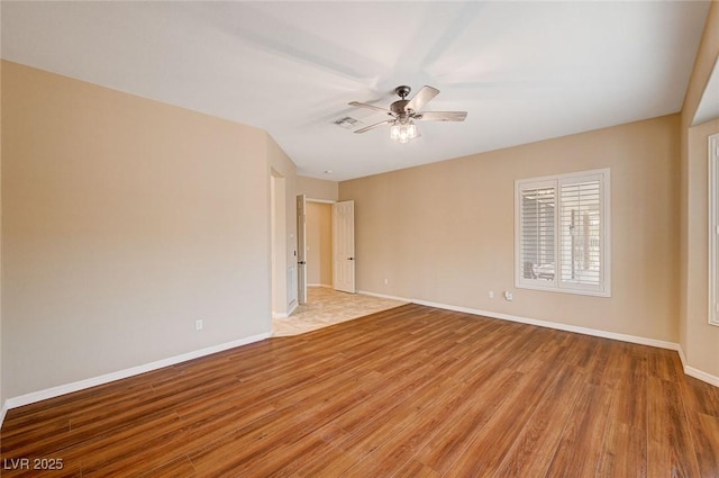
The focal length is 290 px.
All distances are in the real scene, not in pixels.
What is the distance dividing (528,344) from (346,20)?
160 inches

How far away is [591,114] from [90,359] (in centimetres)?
598

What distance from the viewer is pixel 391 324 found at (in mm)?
4719

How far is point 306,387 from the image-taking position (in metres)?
2.76

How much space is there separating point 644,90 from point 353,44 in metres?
3.01

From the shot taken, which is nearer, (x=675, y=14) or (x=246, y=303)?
(x=675, y=14)

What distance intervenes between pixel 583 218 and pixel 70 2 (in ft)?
18.4

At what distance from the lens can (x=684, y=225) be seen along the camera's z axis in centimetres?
321

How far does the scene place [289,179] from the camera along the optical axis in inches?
213

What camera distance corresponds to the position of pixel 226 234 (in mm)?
3695

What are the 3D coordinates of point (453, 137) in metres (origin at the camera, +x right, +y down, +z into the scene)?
(1.39, -1.50, 4.35)

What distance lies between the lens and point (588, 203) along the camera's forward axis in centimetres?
411

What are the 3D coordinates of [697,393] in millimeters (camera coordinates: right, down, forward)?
(2973, 1356, 2582)

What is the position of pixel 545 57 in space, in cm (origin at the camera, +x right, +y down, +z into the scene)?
(152, -148, 239)

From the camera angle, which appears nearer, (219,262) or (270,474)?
(270,474)

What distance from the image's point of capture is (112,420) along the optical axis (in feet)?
7.46

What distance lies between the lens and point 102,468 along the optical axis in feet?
5.85

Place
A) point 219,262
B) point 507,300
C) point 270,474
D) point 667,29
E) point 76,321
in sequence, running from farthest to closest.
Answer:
1. point 507,300
2. point 219,262
3. point 76,321
4. point 667,29
5. point 270,474

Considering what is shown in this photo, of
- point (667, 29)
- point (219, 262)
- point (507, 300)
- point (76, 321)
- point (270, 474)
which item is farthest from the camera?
point (507, 300)

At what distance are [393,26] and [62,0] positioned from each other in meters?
2.09

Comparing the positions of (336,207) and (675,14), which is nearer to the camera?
(675,14)

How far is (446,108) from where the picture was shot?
3309 millimetres

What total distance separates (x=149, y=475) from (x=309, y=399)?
1.14m
